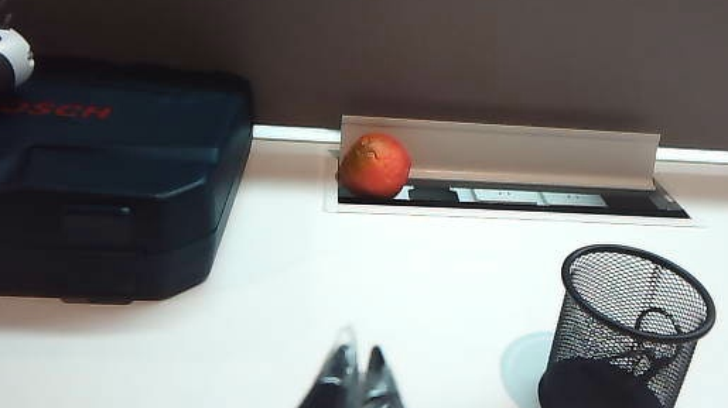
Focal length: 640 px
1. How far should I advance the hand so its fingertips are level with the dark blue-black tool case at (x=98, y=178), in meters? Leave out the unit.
0.307
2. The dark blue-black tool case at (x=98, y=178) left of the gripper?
yep
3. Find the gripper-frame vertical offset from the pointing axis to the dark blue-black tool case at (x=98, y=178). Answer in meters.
0.178 down
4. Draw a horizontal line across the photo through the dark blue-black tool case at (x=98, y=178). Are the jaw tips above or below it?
below
